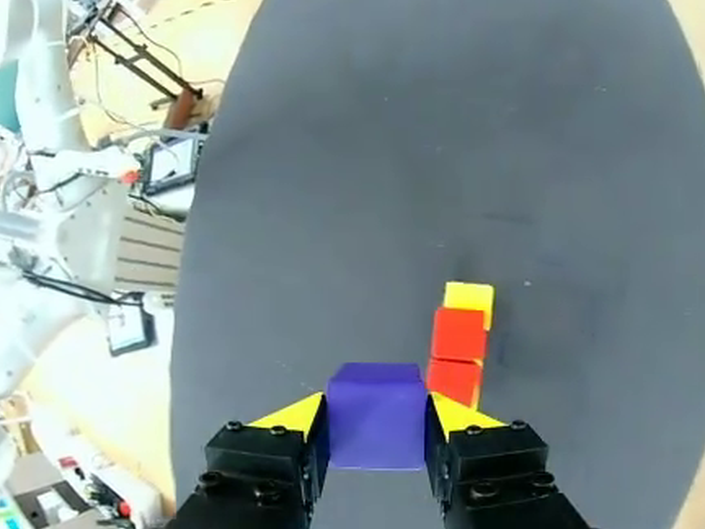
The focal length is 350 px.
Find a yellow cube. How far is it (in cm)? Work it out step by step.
Location: (461, 293)
Endpoints: (444, 301), (491, 307)
Size in the image = √((491 - 444)² + (307 - 301)²) = 47 px
Actual size ≈ 3.2 cm
Distance from the camera = focal length × actual size / size in the image = 350 × 3.2 / 47 = 23.8 cm
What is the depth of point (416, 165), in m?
0.33
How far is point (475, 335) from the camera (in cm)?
19.4
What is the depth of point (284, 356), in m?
0.34
